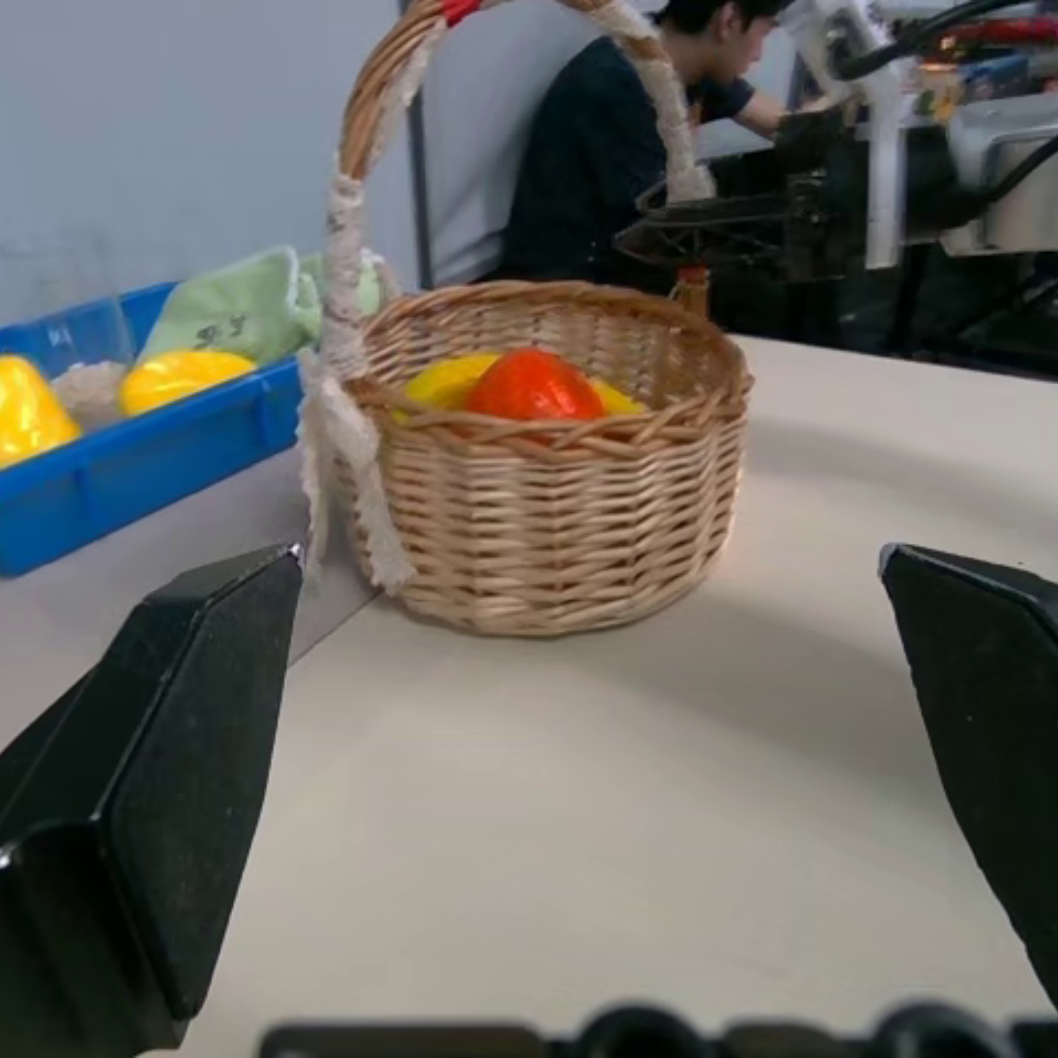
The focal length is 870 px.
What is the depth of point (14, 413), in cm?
47.0
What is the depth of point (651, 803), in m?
0.294
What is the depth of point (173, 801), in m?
0.066
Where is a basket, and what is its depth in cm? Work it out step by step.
Location: (503, 527)
Opposite edges: (330, 290), (744, 364)
Span in the image = sqrt((744 - 330)^2 + (364 - 290)^2) = 421 px
Real span ≈ 17.3 cm
Depth = focal length * real span / span in the image = 870 * 17.3 / 421 = 35.8 cm
